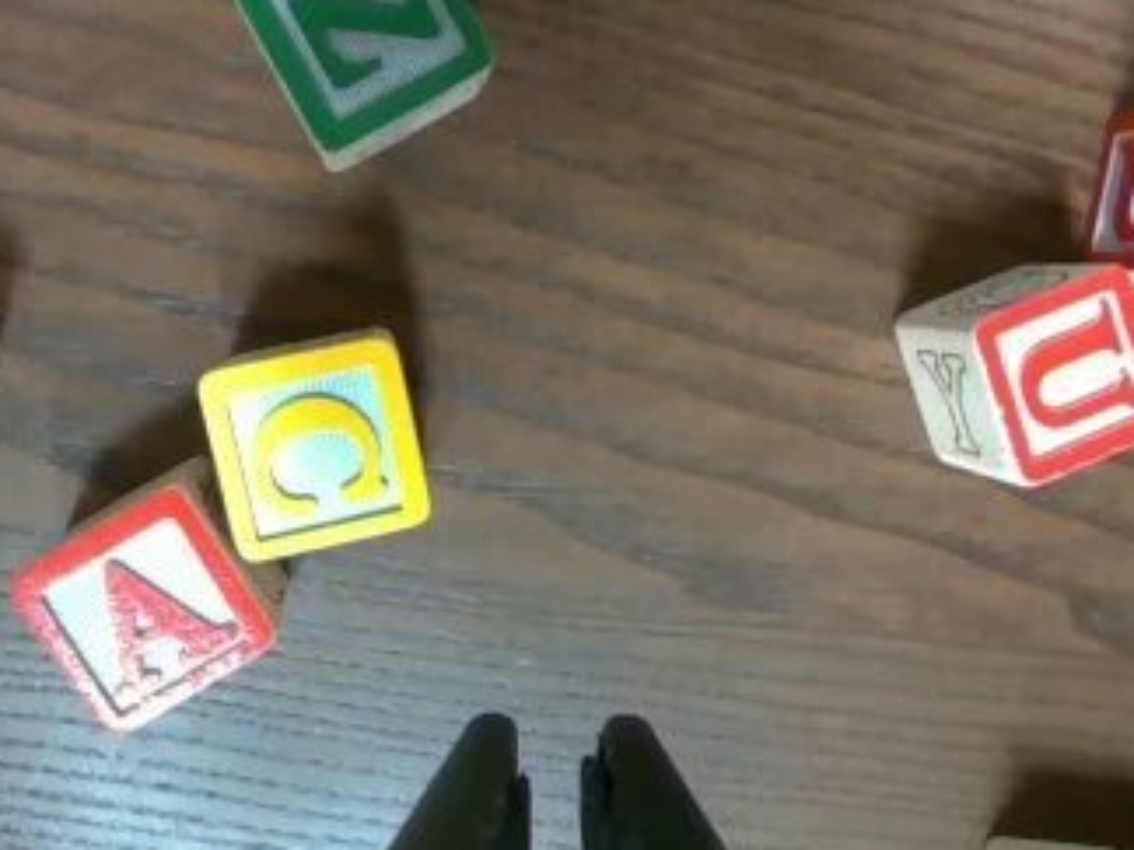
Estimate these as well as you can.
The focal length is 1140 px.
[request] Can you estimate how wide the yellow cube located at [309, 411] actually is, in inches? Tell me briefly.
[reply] 1.2 inches, roughly.
